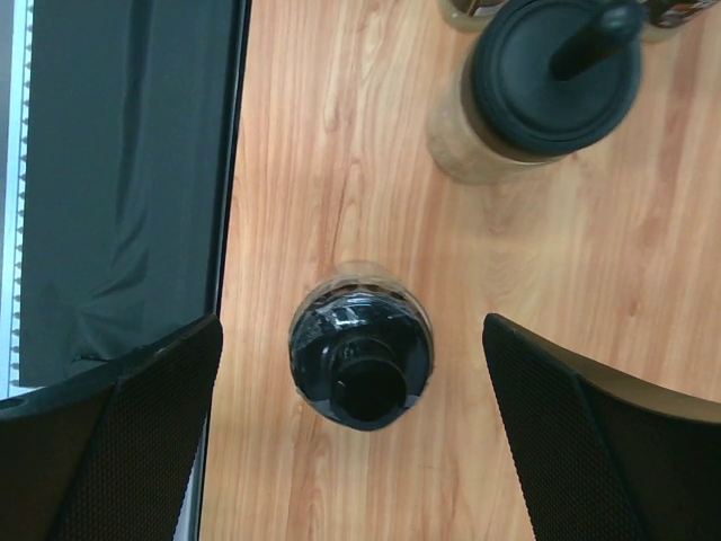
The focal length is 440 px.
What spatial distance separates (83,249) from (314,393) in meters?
0.196

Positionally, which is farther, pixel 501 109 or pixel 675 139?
pixel 675 139

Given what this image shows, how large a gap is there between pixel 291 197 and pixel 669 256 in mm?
240

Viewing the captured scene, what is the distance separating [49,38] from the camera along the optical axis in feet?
0.849

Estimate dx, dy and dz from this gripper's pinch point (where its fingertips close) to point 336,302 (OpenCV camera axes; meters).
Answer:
(-0.006, -0.007, 0.016)

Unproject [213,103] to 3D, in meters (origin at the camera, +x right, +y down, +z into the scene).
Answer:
(-0.086, -0.100, 0.263)

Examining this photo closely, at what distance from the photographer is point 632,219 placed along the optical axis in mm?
270

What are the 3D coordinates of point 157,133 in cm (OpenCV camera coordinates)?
(-12.1, -8.2, 26.4)

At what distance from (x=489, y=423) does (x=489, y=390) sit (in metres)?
0.022

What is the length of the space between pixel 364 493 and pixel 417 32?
0.294 meters

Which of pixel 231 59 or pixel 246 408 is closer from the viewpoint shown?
pixel 231 59

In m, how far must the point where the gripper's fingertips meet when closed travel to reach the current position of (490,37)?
0.116

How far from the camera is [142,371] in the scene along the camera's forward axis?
0.095 metres

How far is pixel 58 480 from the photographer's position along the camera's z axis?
6.7 cm

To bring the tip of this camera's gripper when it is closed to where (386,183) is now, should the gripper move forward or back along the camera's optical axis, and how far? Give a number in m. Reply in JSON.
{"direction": "forward", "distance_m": 0.120}

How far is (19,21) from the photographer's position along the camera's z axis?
0.846ft

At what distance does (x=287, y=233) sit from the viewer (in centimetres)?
27.3

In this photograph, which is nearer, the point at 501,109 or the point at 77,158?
the point at 501,109

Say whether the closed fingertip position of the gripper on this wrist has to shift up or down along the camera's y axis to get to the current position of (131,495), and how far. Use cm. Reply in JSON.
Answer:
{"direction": "down", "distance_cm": 2.7}

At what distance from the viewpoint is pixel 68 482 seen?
0.070 meters

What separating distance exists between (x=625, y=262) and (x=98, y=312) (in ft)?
1.095

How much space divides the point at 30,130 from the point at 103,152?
0.046 meters

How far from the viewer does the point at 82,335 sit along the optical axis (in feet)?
0.898

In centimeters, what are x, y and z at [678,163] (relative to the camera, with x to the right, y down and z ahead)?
(20.0, -6.5, 26.6)

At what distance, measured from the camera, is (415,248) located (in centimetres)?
27.3
